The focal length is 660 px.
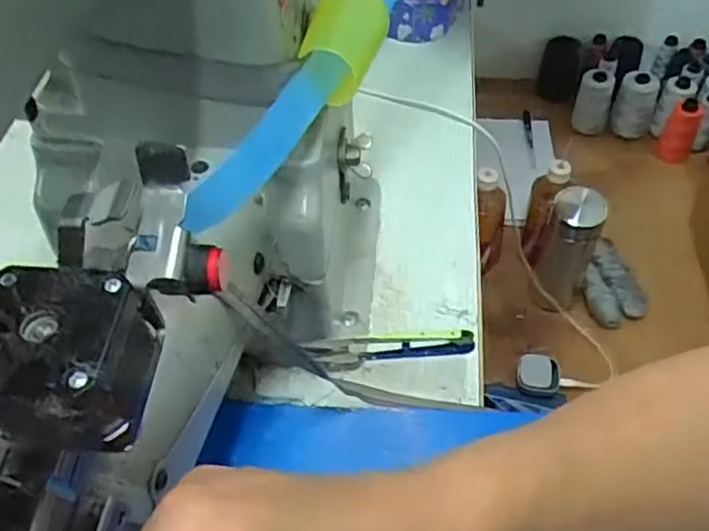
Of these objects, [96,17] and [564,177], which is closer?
[96,17]

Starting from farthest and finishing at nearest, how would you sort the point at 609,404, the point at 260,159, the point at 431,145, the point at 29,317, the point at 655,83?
the point at 655,83, the point at 431,145, the point at 260,159, the point at 609,404, the point at 29,317

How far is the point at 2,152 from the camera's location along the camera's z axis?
0.404 metres

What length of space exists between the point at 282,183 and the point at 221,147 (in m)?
0.037

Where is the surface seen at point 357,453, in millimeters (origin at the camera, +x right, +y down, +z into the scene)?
(2, 118, 416)

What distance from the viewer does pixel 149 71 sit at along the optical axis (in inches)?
13.08

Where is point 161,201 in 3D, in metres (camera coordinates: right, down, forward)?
(-0.064, -0.022, 0.225)

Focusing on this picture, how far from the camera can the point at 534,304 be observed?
993 mm

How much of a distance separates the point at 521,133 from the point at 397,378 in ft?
2.678

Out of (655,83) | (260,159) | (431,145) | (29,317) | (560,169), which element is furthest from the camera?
(655,83)

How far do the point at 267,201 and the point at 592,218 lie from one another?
57.5 cm

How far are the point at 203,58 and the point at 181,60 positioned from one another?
1.2 centimetres

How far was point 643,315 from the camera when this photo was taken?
3.104 ft

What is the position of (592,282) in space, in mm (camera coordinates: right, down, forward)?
(353, 26, 961)

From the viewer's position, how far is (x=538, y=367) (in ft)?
2.977

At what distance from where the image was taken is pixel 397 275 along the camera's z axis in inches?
20.68

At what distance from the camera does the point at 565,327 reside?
99.0 centimetres

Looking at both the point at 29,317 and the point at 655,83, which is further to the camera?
the point at 655,83

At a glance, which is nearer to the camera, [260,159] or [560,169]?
[260,159]

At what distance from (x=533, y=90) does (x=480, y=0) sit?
501 mm

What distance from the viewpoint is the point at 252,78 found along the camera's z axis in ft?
1.091

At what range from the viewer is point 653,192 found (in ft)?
3.829

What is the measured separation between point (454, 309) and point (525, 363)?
0.446 m
